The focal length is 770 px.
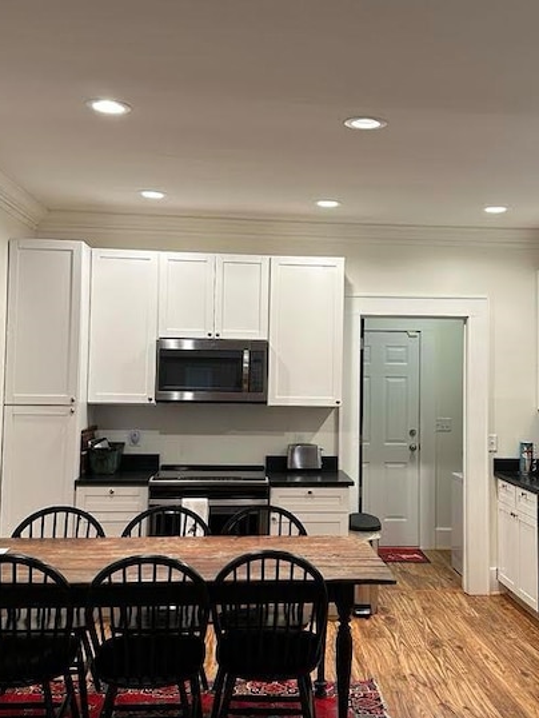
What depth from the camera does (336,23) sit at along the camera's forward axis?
2.45m

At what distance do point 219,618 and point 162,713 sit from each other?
2.88ft

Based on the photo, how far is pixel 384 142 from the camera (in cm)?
368

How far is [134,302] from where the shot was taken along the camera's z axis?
532 cm

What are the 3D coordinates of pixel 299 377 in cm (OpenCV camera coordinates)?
(21, 12, 540)

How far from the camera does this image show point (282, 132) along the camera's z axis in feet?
11.8

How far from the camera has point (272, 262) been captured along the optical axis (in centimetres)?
538

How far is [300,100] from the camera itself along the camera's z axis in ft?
10.4

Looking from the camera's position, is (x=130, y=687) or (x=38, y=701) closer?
(x=130, y=687)

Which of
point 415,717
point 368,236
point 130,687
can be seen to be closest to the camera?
point 130,687

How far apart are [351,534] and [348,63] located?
3.43 meters

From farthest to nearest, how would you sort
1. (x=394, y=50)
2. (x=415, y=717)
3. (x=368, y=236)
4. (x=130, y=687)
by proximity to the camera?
(x=368, y=236)
(x=415, y=717)
(x=130, y=687)
(x=394, y=50)

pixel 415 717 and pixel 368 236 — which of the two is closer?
pixel 415 717

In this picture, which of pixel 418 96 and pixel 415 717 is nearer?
pixel 418 96

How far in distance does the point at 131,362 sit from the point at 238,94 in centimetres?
258

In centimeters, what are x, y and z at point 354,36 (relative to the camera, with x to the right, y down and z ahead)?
(28, -107, 254)

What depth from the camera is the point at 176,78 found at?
2.99 meters

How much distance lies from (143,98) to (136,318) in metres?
2.29

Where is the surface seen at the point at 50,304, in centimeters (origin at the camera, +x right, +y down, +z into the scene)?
(-139, -35, 504)

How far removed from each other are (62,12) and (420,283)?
12.4ft

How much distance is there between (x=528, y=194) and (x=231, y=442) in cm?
268

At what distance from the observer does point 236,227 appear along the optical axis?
565 cm

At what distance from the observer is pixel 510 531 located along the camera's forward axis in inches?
215
